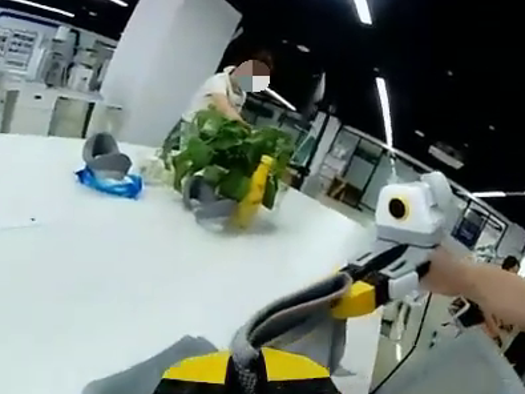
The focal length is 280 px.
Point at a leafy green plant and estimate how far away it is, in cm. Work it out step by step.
Pixel: (222, 151)
Opposite edges: (215, 189), (237, 122)
Size in the image = sqrt((237 - 215)**2 + (189 - 122)**2) = 71 px
Real size ~ 19.1 cm
Distance = focal length * real size / size in the image = 280 * 19.1 / 71 = 75.3 cm
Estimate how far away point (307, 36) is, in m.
3.322
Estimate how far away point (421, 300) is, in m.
1.073
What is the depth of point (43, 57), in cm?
212.8
